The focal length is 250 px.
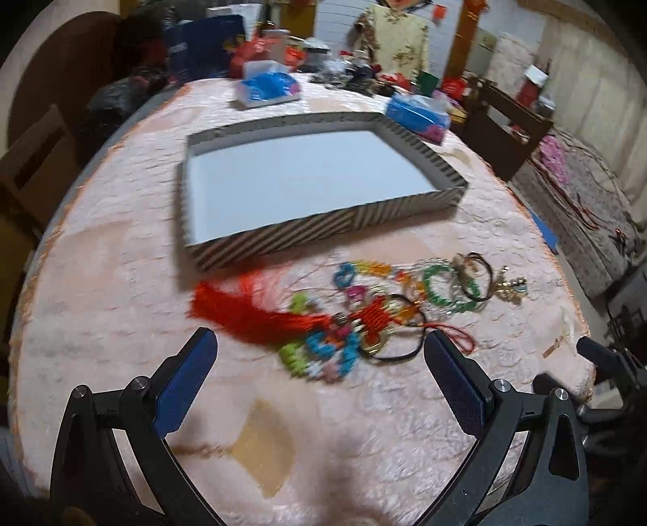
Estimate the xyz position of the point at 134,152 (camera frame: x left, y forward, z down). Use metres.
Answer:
(0.342, 0.328, -0.207)

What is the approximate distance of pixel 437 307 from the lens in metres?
0.209

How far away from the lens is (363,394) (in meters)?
0.163

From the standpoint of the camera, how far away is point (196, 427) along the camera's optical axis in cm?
13.4

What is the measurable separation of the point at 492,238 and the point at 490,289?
89mm

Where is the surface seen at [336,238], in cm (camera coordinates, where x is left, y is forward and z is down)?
(-1.6, 24.4, -2.6)

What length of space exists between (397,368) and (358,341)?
0.040 meters

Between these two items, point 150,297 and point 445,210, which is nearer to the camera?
point 150,297

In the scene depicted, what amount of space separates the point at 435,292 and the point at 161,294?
254 millimetres

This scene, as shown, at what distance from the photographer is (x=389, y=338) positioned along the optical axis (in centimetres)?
19.0

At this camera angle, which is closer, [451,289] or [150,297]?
[150,297]

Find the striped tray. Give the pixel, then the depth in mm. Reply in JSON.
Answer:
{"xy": [324, 227], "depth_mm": 227}

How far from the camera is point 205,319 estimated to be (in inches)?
7.25

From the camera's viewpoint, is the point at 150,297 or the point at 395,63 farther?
the point at 395,63

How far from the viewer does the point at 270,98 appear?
1.448 ft

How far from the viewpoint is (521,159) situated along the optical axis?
0.587 m

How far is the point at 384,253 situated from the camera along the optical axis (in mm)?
239

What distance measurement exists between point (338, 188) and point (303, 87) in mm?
487
